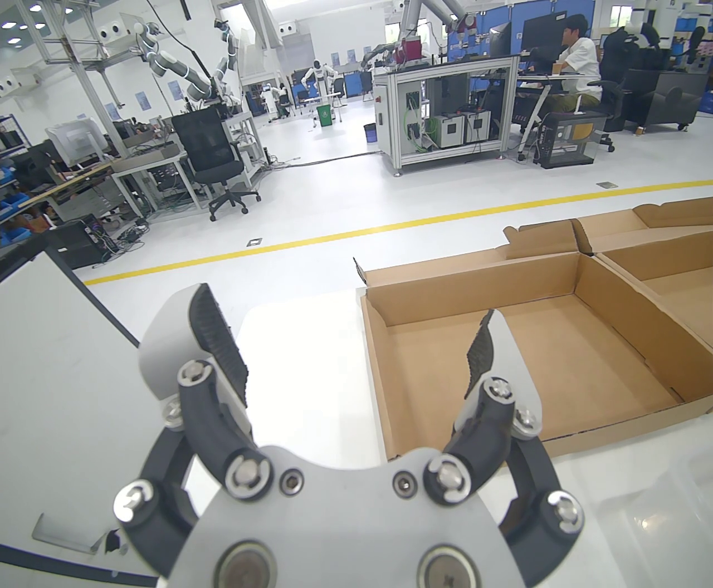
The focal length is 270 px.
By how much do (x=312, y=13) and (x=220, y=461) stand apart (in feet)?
21.95

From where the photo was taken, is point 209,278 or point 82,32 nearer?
point 209,278

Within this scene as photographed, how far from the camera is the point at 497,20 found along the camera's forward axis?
8.660 ft

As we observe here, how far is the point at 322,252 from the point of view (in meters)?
2.05

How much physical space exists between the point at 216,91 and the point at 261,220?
2066 mm

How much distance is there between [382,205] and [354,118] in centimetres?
386.4

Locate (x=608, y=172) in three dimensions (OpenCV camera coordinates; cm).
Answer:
(241.1, -115.9, 226.9)

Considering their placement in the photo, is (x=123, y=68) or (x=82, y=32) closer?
(x=82, y=32)

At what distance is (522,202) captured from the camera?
2098mm

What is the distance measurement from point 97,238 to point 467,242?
3636 millimetres

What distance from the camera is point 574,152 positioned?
8.198ft

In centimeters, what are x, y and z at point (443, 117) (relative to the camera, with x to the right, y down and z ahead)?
(105.0, -196.7, 281.7)

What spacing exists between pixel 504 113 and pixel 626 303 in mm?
3400

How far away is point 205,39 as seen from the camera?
11.485 ft

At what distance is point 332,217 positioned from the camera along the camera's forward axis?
249.1cm

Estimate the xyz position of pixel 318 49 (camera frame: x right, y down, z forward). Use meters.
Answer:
(-0.531, -4.641, 4.728)

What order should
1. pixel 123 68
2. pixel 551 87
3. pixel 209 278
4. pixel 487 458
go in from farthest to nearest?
1. pixel 123 68
2. pixel 551 87
3. pixel 209 278
4. pixel 487 458

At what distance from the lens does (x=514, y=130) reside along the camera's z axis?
321.9 cm

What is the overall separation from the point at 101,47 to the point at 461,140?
4.55 m

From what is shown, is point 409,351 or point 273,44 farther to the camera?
point 273,44

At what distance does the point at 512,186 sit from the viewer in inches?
92.34

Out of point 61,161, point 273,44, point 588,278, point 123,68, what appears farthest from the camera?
point 273,44

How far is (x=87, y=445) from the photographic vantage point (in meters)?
0.36
